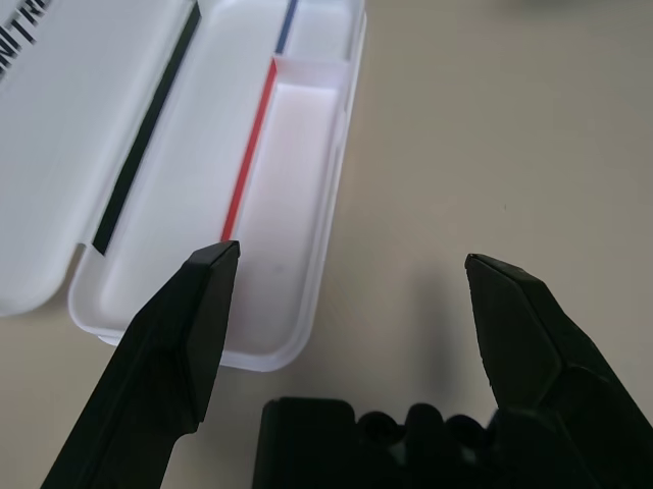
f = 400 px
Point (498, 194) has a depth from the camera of 163 mm.
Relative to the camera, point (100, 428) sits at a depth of 61 mm.
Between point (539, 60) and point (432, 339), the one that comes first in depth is point (432, 339).
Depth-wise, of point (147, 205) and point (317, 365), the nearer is point (317, 365).
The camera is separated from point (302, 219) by 160 mm.
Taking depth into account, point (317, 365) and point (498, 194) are 99 mm apart.
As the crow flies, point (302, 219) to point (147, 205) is 63 mm.
